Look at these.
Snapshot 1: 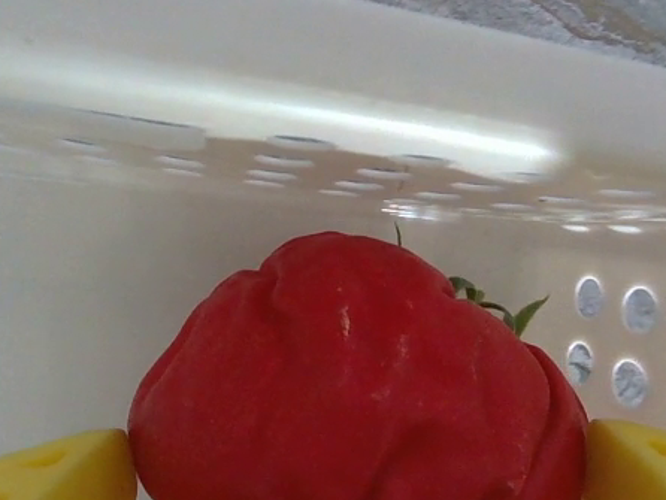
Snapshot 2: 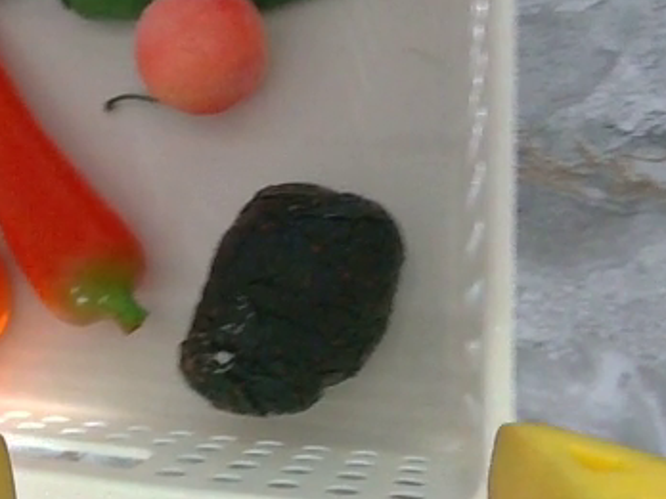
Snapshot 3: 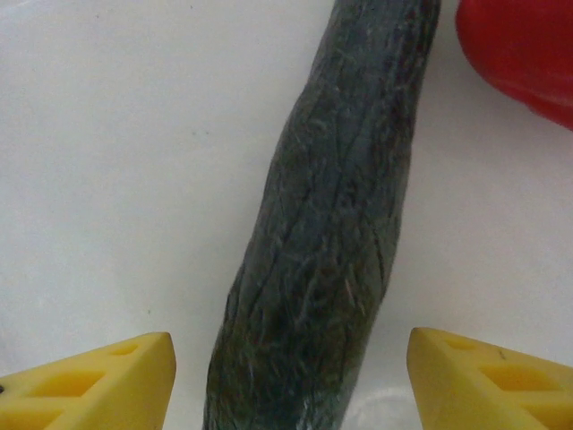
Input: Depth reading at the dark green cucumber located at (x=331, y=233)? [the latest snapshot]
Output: 67 mm
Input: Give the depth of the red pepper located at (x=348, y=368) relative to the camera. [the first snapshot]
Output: 81 mm
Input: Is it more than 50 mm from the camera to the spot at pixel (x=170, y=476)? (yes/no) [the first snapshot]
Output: yes
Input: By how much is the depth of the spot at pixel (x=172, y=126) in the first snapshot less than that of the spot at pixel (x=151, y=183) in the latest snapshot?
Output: 40 mm
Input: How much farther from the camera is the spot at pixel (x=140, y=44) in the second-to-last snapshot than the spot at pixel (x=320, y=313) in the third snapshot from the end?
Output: 160 mm
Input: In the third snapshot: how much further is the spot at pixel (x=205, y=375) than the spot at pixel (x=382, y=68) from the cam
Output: 40 mm
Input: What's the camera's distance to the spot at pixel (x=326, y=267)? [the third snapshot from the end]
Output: 89 mm
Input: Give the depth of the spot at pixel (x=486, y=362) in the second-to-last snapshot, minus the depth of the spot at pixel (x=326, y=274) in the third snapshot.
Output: 104 mm
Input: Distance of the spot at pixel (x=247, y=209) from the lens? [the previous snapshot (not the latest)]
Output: 223 mm
